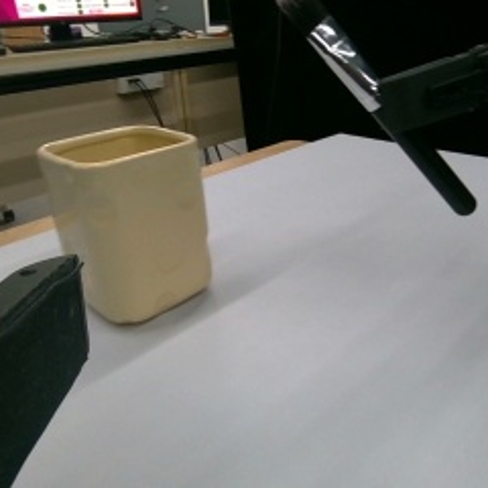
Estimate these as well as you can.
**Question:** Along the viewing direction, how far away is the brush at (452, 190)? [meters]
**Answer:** Roughly 0.214 meters

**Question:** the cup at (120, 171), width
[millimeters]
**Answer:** Roughly 95 millimeters

